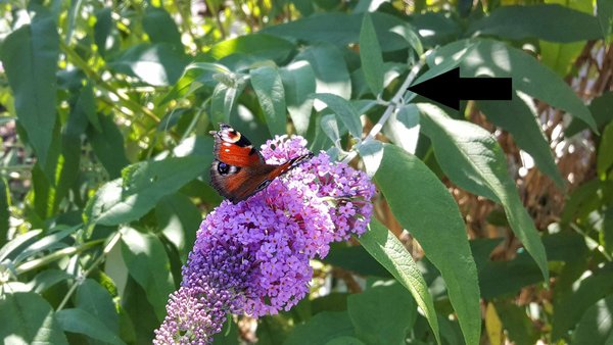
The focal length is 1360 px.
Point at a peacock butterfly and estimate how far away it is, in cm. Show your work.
Location: (242, 165)
Edge pixels: (215, 157), (288, 170)
Apparent size = √((288 − 215)² + (170 − 157)²) = 74 px
Real size ≈ 3.5 cm
Distance = focal length × real size / apparent size = 1360 × 3.5 / 74 = 64.3 cm
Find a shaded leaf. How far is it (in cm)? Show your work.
Location: (148, 266)
Edge pixels: (131, 228), (164, 315)
Apparent size = √((164 − 131)² + (315 − 228)²) = 93 px
Real size ≈ 5.3 cm
Distance = focal length × real size / apparent size = 1360 × 5.3 / 93 = 77.5 cm
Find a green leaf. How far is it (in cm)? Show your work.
Location: (481, 171)
Edge pixels: (426, 104), (547, 280)
Apparent size = √((547 − 426)² + (280 − 104)²) = 214 px
Real size ≈ 11.1 cm
Distance = focal length × real size / apparent size = 1360 × 11.1 / 214 = 70.5 cm
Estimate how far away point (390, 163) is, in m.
0.67
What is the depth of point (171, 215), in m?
0.81
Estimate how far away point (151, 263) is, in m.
0.77
